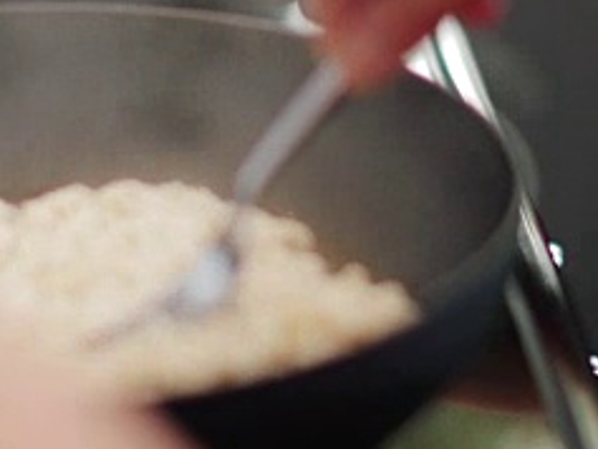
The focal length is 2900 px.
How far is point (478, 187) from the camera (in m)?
0.820
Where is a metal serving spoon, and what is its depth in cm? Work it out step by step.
Location: (248, 192)
Edges: (104, 344), (339, 64)
Span in the image = sqrt((339 - 104)^2 + (344 - 64)^2) = 366 px
True span ≈ 10.4 cm
Depth = focal length * true span / span in the image = 2900 * 10.4 / 366 = 82.4 cm
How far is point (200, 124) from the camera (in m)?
0.900
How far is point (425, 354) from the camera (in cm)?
72.4
